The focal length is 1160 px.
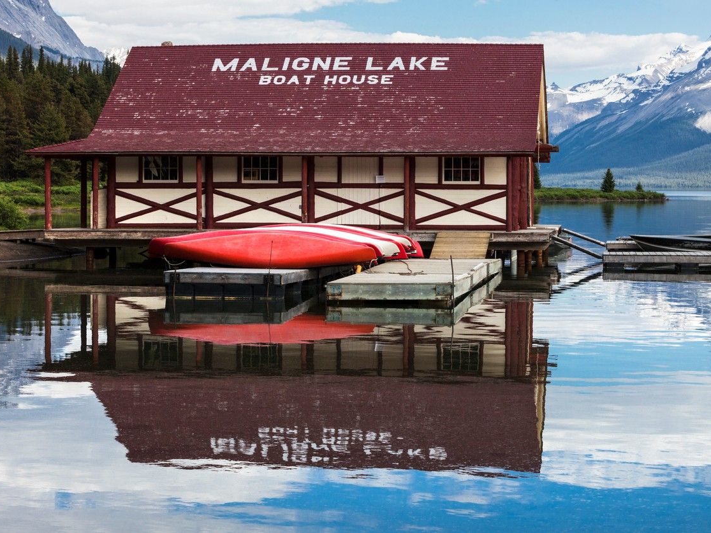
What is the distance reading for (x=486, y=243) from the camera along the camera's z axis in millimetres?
27076

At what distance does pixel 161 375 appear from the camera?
11.4m

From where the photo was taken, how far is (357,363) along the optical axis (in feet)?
39.4

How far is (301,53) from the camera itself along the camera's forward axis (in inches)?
1282

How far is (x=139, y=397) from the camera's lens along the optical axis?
33.4ft

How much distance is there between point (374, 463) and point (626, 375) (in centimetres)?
444

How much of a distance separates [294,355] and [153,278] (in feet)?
43.5

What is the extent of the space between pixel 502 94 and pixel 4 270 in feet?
43.7

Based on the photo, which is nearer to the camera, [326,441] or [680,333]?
[326,441]

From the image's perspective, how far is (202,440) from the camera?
847cm

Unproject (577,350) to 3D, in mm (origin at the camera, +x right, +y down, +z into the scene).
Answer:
(2557, 966, 13314)

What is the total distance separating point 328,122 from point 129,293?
10.2m

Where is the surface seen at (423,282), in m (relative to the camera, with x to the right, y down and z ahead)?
(1.06, 0.24, 18.07)

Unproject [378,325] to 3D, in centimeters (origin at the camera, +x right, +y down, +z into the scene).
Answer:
(31, 79, 1553)

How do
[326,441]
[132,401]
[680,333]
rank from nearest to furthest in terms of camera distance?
[326,441]
[132,401]
[680,333]

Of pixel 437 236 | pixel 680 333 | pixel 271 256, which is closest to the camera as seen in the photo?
pixel 680 333

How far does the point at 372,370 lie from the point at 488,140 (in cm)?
1730

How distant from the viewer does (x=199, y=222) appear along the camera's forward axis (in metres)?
28.9

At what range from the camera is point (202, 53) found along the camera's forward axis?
108 ft

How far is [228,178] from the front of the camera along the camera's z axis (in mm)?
29629

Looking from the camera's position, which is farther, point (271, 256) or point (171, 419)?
point (271, 256)

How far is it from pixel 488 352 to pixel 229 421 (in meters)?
4.55

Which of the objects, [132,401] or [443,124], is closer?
[132,401]
